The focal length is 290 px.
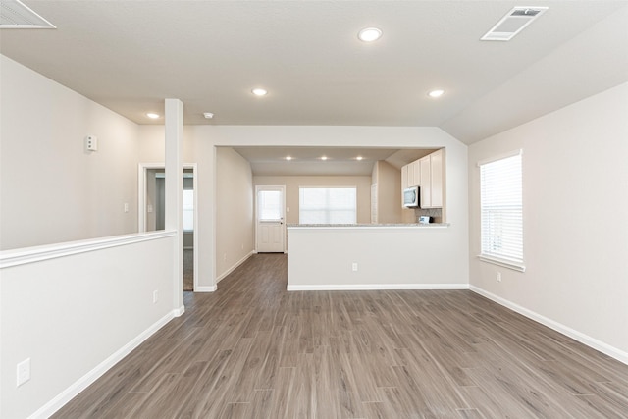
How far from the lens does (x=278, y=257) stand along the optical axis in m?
7.48

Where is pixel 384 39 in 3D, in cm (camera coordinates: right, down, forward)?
(52, -126, 212)

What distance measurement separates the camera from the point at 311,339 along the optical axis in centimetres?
268

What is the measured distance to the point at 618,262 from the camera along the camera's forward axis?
7.59 feet

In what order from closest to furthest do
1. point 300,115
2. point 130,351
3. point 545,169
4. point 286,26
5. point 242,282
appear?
point 286,26
point 130,351
point 545,169
point 300,115
point 242,282

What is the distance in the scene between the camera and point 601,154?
2.44m

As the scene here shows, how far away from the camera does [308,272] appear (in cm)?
437

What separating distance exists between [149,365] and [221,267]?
2.73m

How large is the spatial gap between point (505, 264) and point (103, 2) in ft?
14.9

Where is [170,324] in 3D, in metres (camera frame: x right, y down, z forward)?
(-1.54, 1.23, 3.06)

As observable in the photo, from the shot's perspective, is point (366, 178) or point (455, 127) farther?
point (366, 178)

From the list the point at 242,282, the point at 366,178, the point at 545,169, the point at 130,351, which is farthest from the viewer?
the point at 366,178

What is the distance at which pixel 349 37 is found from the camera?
2.09m

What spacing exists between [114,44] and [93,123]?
158 centimetres

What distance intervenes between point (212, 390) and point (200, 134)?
346cm

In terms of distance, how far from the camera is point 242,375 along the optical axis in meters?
2.09

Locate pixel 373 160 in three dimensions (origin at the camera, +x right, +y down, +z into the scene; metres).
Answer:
(1.48, -1.23, 7.12)

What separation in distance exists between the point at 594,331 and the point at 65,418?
13.1 feet

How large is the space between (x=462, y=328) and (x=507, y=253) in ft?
4.38

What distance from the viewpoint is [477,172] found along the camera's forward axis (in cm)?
414

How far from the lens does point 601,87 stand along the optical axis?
238 centimetres

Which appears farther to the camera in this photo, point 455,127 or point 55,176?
point 455,127

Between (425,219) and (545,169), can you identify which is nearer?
(545,169)
